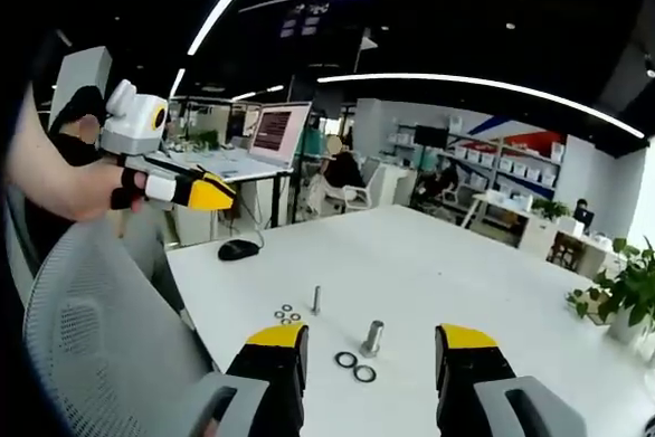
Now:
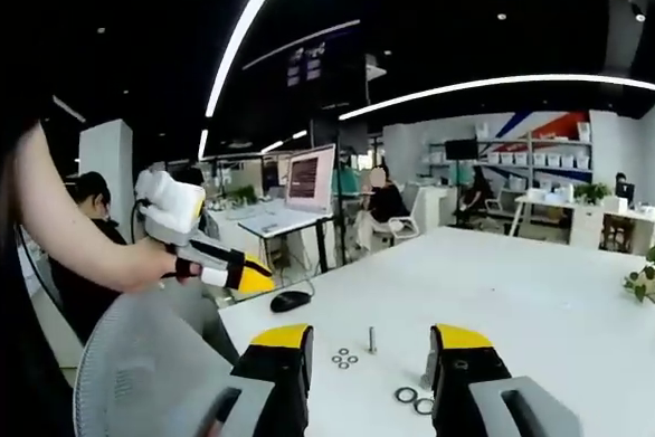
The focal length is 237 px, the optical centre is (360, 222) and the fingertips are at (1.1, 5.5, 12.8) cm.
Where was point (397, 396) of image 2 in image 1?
[337, 359]
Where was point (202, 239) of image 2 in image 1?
[158, 158]
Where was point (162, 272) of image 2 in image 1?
[110, 189]
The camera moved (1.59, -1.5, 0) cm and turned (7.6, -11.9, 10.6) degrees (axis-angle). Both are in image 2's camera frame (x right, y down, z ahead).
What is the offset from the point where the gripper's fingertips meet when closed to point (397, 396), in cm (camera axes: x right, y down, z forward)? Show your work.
Match in image 1: (337, 359)
Lens distortion: too large to triangulate
Estimated depth: about 28.0 cm
Right of the camera: about 5.5 cm
Down from the camera: about 25.9 cm
From the fingertips = (right, down, depth) - fingertips = (5.5, 25.9, 28.0) - (1.1, 5.5, 12.8) = (4.4, 20.4, 15.2) cm
Between the fingers? no
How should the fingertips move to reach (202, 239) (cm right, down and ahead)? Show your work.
Match in image 1: (158, 158)
Lens distortion: too large to triangulate
Estimated depth: about 26.9 cm
Right of the camera: about -21.4 cm
Down from the camera: about 2.3 cm
From the fingertips = (right, down, depth) - fingertips = (-21.4, 2.3, 26.9) - (1.1, 5.5, 12.8) = (-22.5, -3.2, 14.1) cm
Between the fingers? no
